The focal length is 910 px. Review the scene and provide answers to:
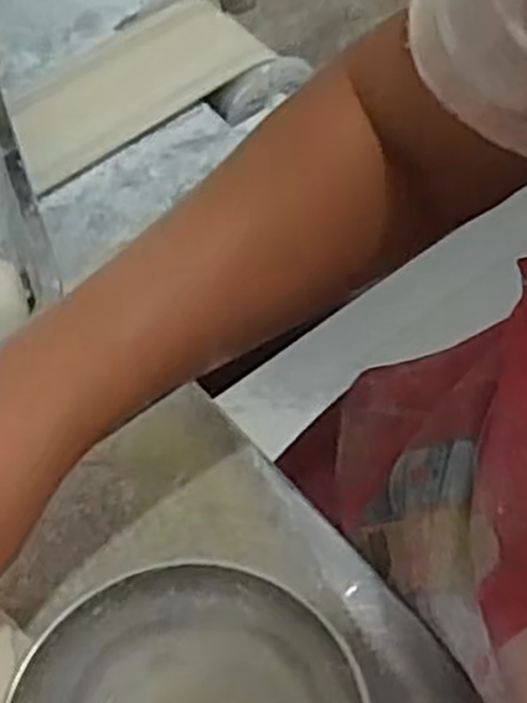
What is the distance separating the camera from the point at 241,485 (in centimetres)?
47.9

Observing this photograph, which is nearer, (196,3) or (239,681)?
(239,681)

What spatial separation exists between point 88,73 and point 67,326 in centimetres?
34.0

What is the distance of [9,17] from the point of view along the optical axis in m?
0.684

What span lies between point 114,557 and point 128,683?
8.1 cm

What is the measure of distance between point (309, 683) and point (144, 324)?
17.1 centimetres

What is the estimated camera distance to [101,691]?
0.387 m

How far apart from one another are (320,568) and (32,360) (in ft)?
0.629

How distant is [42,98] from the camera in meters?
0.635

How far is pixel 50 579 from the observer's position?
0.450 m

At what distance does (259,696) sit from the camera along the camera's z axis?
0.388m

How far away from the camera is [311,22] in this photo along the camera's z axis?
1239 mm

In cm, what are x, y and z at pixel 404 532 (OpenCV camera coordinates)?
(7.3, 9.4, 46.3)

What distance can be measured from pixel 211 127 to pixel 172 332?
303mm

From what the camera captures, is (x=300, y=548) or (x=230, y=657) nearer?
(x=230, y=657)

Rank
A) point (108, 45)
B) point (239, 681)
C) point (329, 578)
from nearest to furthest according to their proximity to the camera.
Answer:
point (239, 681) → point (329, 578) → point (108, 45)

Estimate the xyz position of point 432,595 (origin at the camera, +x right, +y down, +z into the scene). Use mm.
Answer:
(82, 118, 431)

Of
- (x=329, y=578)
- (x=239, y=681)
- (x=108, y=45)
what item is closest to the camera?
(x=239, y=681)

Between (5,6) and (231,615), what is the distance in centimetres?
49.8

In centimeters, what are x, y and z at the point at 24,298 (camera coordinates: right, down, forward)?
(-12.8, -2.7, 50.1)

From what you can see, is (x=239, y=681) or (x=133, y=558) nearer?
(x=239, y=681)

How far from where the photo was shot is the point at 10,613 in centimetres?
43.6

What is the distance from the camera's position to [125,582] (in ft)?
1.275
